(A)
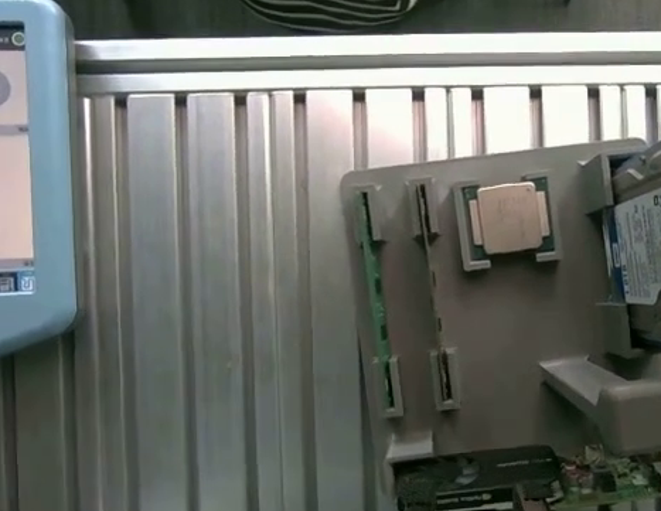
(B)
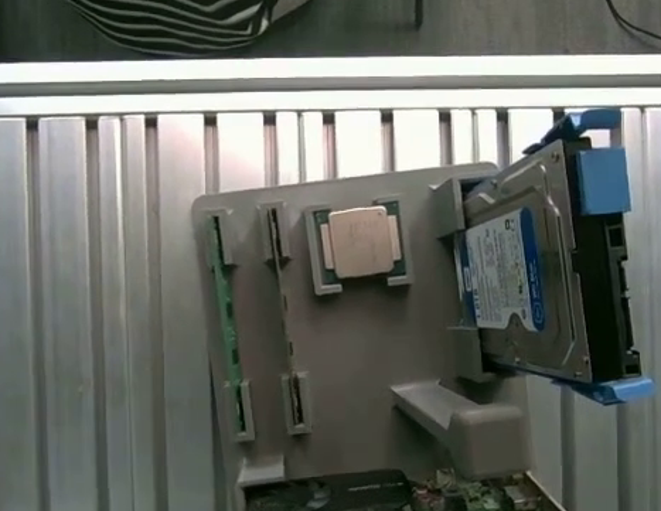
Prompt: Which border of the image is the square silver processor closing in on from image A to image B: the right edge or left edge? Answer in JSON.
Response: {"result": "left edge"}

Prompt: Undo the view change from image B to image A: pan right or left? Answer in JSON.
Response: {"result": "right"}

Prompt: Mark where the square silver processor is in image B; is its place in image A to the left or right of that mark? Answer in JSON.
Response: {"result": "right"}

